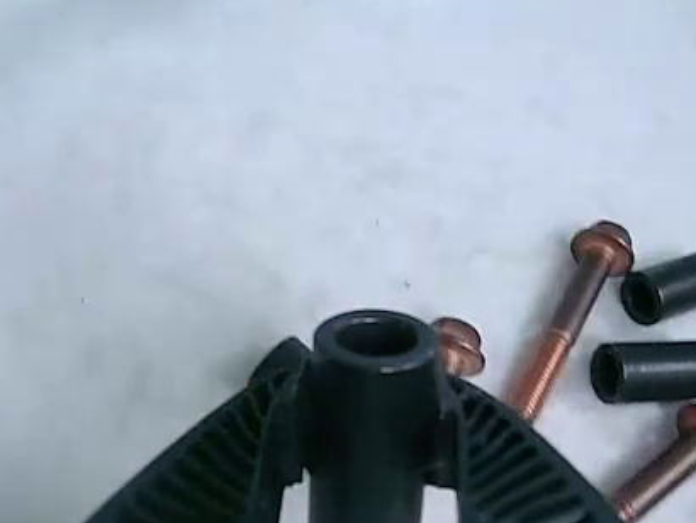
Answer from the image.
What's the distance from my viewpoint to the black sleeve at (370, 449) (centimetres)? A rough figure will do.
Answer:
~12 centimetres
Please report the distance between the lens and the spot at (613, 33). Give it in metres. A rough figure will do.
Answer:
~0.34 metres
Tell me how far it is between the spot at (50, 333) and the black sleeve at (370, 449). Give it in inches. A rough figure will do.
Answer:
~5 inches
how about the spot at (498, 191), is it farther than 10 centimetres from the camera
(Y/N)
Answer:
Y
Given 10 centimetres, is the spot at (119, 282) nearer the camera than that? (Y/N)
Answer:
N
